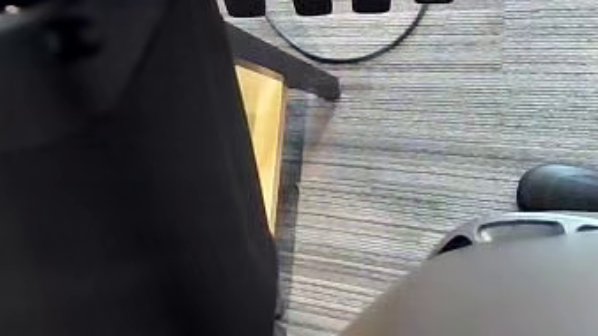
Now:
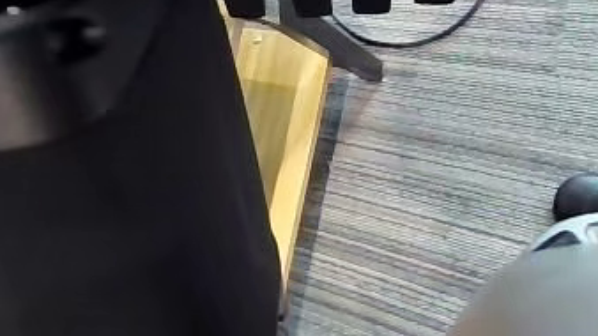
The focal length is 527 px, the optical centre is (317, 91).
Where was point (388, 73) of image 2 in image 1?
[344, 88]
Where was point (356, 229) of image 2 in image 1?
[332, 246]
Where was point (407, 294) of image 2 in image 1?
hidden
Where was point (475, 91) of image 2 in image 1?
[429, 96]
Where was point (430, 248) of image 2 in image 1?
[405, 255]
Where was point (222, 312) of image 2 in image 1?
on the gripper
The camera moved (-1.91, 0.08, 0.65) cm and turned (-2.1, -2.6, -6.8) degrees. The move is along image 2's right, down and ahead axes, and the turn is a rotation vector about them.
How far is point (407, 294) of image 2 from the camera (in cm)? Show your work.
Same point in image 1: hidden, so can't triangulate
Depth: about 55.4 cm
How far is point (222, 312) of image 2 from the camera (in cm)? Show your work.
Same point in image 1: it moves with the camera, so can't triangulate
Depth: about 5.3 cm
